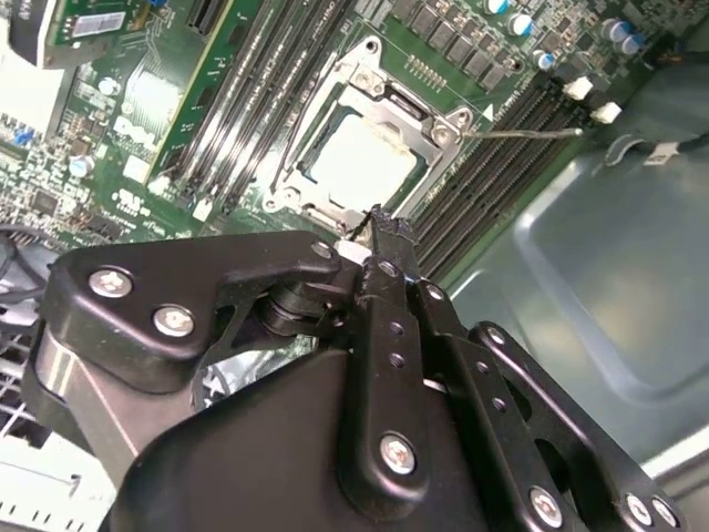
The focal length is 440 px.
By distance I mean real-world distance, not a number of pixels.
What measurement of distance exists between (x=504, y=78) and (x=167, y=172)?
0.167m

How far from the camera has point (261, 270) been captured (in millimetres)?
94

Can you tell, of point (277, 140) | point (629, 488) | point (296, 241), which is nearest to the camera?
point (629, 488)

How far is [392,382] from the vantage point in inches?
3.01

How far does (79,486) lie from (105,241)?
13.6 cm

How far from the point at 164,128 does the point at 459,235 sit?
0.544ft

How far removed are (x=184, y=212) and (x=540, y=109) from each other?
0.192m

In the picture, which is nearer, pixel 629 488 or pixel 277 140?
pixel 629 488

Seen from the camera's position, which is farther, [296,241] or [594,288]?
[594,288]

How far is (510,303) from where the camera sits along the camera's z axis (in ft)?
0.732

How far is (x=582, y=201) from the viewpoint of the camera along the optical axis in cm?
21.9

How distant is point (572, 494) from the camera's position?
0.298 ft

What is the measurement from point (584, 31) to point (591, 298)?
121mm

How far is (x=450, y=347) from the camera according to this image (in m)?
0.098

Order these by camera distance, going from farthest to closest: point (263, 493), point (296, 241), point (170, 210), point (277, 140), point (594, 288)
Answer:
point (170, 210) → point (277, 140) → point (594, 288) → point (296, 241) → point (263, 493)

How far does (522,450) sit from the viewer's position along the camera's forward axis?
7.4 centimetres

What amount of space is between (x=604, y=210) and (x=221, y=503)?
208mm

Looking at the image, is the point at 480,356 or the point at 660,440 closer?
the point at 480,356

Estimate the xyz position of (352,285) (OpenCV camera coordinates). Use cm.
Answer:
(0.0, 0.6, 12.0)

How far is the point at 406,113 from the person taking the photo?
210 millimetres

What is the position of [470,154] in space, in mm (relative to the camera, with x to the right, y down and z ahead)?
(61, -56, 227)

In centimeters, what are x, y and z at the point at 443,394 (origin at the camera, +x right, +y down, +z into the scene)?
(1.9, 2.7, 9.2)

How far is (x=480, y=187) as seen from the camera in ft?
0.772
